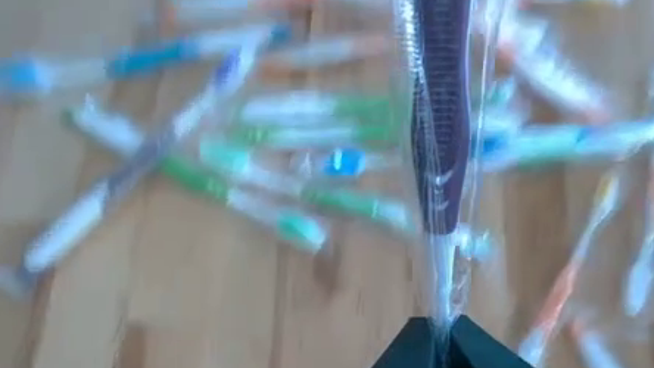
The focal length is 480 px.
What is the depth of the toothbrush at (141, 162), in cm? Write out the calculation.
Physical size ≈ 20.1 cm
Endpoints: (2, 289), (255, 60)
Size in pixels = sqrt((255 - 2)^2 + (289 - 60)^2) = 341 px
Depth = focal length * physical size / size in pixels = 480 * 20.1 / 341 = 28.3 cm
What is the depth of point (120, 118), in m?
0.298
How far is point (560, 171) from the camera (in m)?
0.315
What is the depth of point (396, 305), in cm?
28.1
